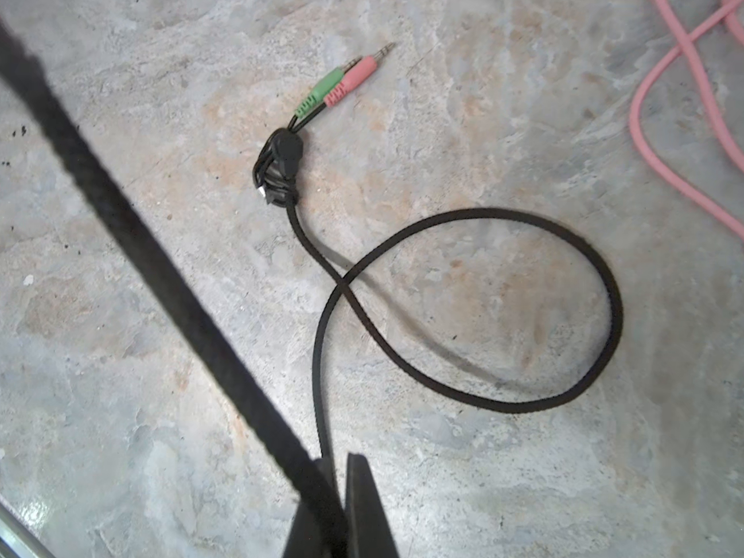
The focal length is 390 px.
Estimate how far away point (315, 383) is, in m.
0.211
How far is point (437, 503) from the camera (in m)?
0.194
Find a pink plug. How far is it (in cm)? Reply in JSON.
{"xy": [353, 78], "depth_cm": 21.5}
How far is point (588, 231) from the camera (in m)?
0.187
